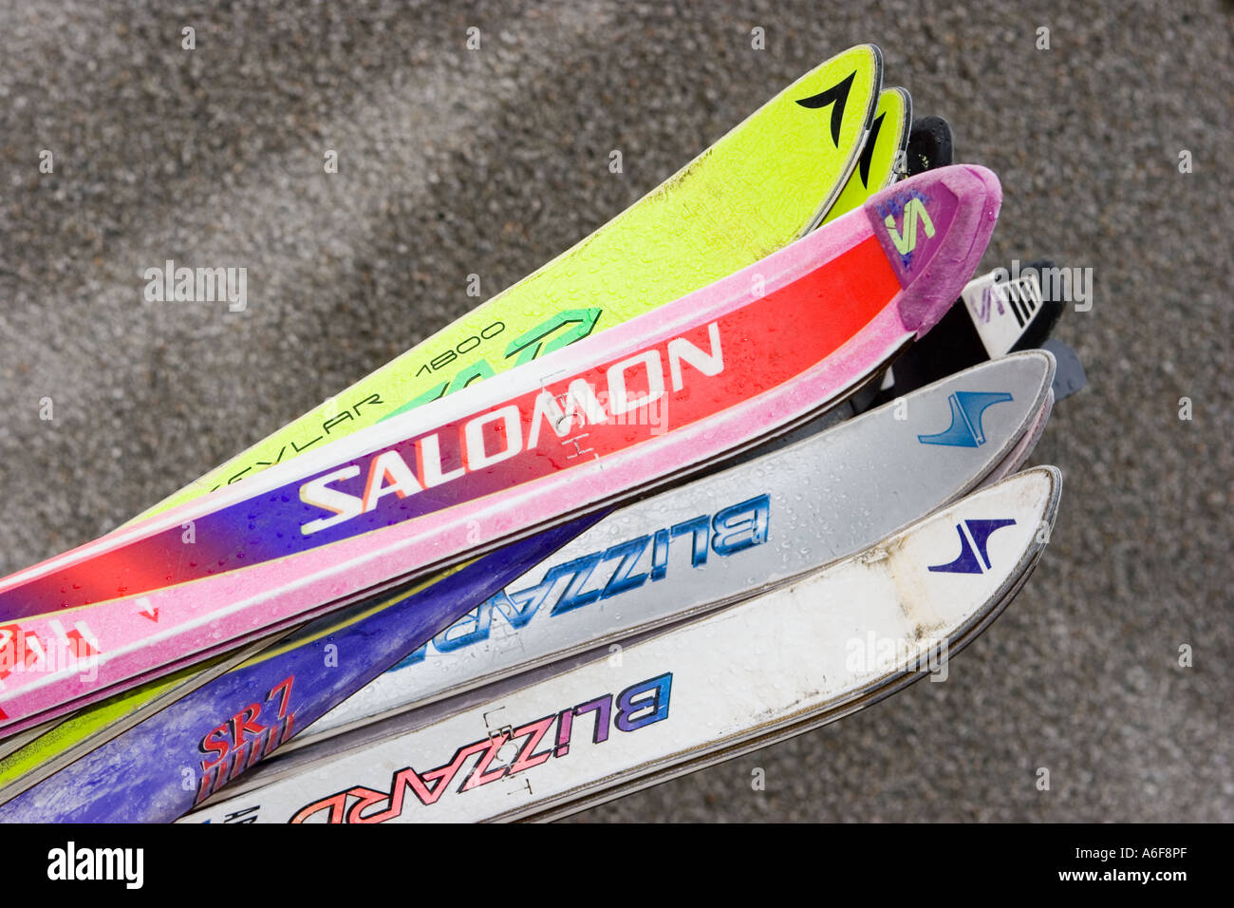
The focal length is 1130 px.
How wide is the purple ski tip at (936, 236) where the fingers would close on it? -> ~8.1 cm.
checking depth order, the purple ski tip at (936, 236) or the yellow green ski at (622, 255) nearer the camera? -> The purple ski tip.
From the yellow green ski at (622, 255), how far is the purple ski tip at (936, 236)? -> ~18.9 cm.
